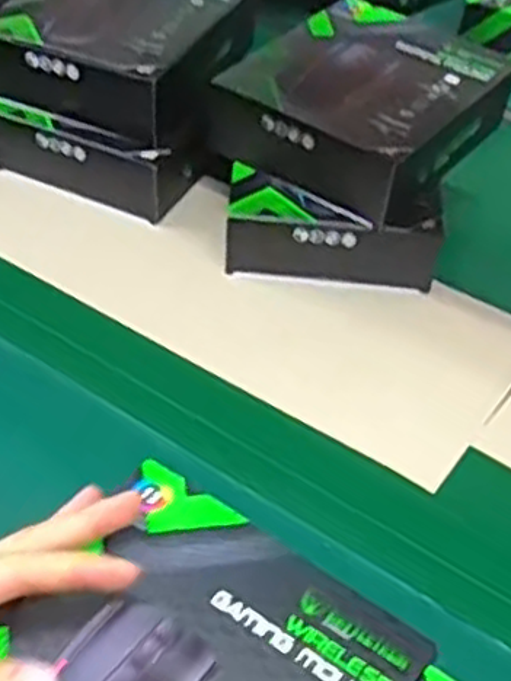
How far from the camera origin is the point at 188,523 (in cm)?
38.7

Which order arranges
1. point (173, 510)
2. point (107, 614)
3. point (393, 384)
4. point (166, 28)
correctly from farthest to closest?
point (166, 28) → point (393, 384) → point (173, 510) → point (107, 614)

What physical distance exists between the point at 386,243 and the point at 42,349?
0.272 meters

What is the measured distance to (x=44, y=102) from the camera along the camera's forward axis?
2.358 ft

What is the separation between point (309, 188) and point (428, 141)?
0.087 metres

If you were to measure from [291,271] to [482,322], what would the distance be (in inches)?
5.67

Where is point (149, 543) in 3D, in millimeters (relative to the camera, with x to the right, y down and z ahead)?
(-46, 88, 377)

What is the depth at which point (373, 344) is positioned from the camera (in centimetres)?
65.7

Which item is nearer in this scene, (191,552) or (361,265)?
(191,552)

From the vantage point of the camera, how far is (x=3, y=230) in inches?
28.56

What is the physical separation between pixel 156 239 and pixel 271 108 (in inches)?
5.42

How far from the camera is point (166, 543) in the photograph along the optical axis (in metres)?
0.379

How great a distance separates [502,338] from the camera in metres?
0.648

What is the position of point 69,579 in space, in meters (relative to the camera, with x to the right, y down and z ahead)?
(-0.072, 0.092, 0.330)

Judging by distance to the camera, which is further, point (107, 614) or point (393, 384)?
point (393, 384)

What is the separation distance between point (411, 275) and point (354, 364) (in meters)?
0.084

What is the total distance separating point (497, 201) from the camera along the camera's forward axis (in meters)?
0.933

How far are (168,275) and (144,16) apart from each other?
20.0 centimetres

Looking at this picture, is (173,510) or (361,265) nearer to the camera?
(173,510)

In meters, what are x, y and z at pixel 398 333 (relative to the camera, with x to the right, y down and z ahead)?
(0.104, -0.003, 0.662)

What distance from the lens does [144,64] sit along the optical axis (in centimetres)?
68.1

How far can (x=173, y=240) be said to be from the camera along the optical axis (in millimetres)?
725

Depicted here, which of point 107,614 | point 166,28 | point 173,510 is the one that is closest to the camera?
point 107,614
